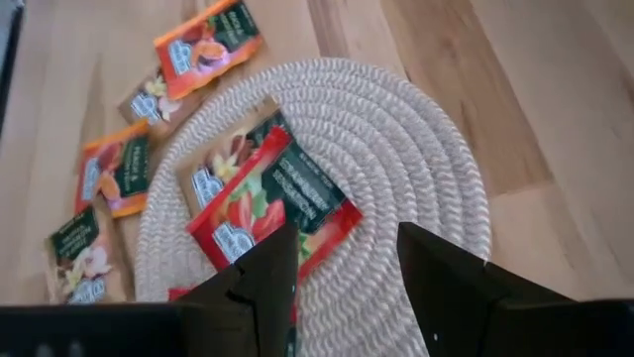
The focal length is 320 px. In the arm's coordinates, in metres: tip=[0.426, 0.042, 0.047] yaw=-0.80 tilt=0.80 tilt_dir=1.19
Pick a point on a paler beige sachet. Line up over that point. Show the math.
Paler beige sachet: pixel (230, 157)
Where the gripper would land: (382, 250)
Error right in the picture ≈ -0.081 m
Error up in the picture ≈ 0.055 m
Picture right, in the arm's axes = (cos(yaw), sin(yaw)) = (cos(-0.80), sin(-0.80)) = (0.697, -0.717)
Picture up, in the arm's axes = (-sin(yaw), cos(yaw)) = (0.717, 0.697)
Move = error right × picture right + error up × picture up = -0.081 × (0.697, -0.717) + 0.055 × (0.717, 0.697) = (-0.017, 0.096) m
Target = tip + move = (0.426, 0.042) + (-0.017, 0.096) = (0.409, 0.138) m
Distance to move = √((-0.017)² + 0.096²) = 0.097 m
Already lined up (within 0.02 m)? 0.097 ≥ 0.02, so no
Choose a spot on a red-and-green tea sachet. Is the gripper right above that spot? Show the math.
Red-and-green tea sachet: pixel (275, 206)
Where the gripper would land: (382, 250)
Error right in the picture ≈ -0.048 m
Error up in the picture ≈ 0.022 m
Picture right, in the arm's axes = (cos(yaw), sin(yaw)) = (cos(-0.80), sin(-0.80)) = (0.697, -0.717)
Picture up, in the arm's axes = (-sin(yaw), cos(yaw)) = (0.717, 0.697)
Move = error right × picture right + error up × picture up = -0.048 × (0.697, -0.717) + 0.022 × (0.717, 0.697) = (-0.018, 0.050) m
Target = tip + move = (0.426, 0.042) + (-0.018, 0.050) = (0.408, 0.092) m
Distance to move = √((-0.018)² + 0.050²) = 0.053 m
Lined up (within 0.02 m)? 0.053 ≥ 0.02, so no
